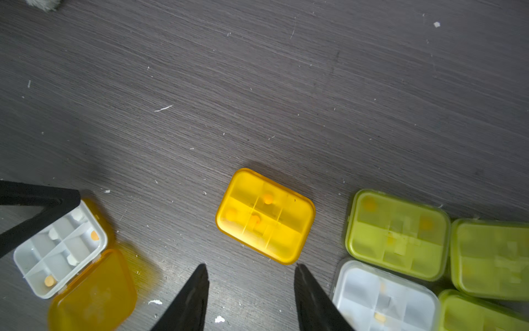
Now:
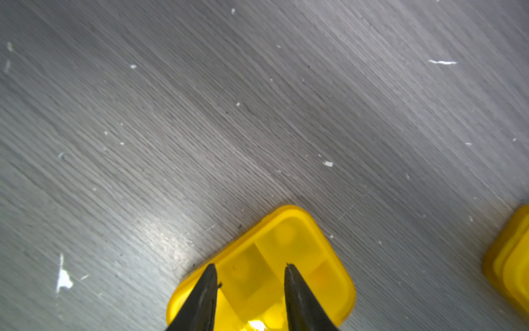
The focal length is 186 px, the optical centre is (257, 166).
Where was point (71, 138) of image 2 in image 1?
out of view
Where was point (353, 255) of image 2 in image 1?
[137, 238]
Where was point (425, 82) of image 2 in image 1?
[160, 128]
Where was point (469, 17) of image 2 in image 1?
[179, 82]
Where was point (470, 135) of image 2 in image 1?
[194, 147]
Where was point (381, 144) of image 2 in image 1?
[141, 172]
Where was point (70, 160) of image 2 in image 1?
out of view
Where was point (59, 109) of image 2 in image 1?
out of view
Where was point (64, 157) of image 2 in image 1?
out of view
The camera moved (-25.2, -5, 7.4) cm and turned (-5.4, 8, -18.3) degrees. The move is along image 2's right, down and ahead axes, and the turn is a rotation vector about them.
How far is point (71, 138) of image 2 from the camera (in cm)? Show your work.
In image 1: out of view, so can't triangulate
Estimated depth ≈ 10.7 cm
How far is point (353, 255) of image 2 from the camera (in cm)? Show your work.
In image 1: (137, 238)
Lens distortion: small, but non-square pixels can throw off triangulation
Estimated depth ≈ 12.7 cm
